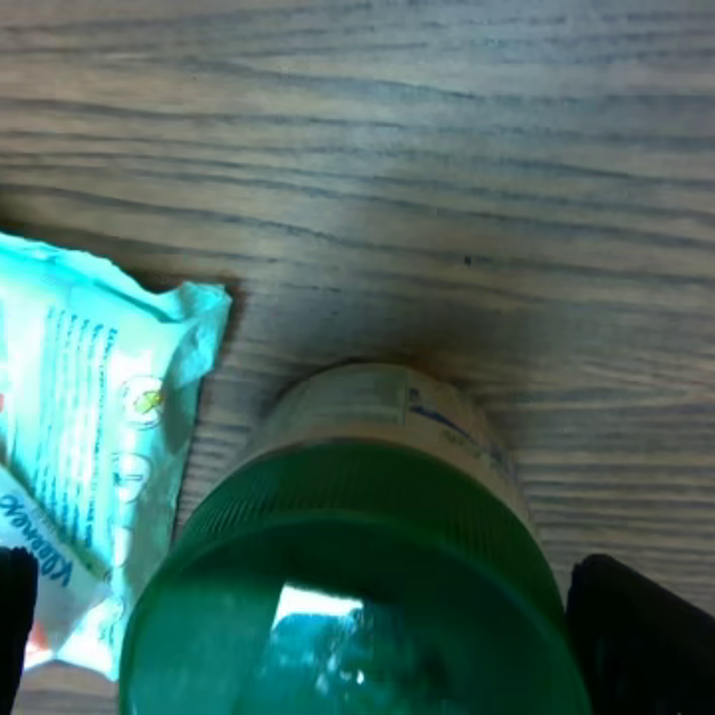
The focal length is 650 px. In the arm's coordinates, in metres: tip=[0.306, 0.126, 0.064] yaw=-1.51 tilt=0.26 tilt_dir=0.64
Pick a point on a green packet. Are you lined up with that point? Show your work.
Green packet: at (68, 354)
Where the gripper would land: (303, 591)
Offset right in the picture ≈ -0.060 m
Offset up in the picture ≈ 0.024 m
Picture right, in the arm's axes = (cos(yaw), sin(yaw)) = (cos(-1.51), sin(-1.51)) = (0.061, -0.998)
Picture up, in the arm's axes = (-sin(yaw), cos(yaw)) = (0.998, 0.061)
Move = offset right × picture right + offset up × picture up = -0.060 × (0.061, -0.998) + 0.024 × (0.998, 0.061) = (0.020, 0.061) m
Target = tip + move = (0.306, 0.126) + (0.020, 0.061) = (0.326, 0.187) m
Distance to move = √(0.020² + 0.061²) = 0.064 m
Lined up (within 0.02 m)? 0.064 ≥ 0.02, so no
